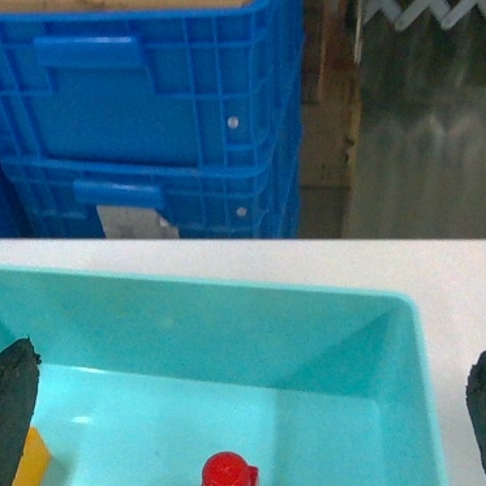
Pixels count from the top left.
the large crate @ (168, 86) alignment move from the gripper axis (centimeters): 5.0 to the left, 4.9 down
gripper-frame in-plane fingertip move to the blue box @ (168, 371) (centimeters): 4.0 to the left, 21.2 down
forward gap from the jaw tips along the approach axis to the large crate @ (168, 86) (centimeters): 42.2
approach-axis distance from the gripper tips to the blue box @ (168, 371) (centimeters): 21.5
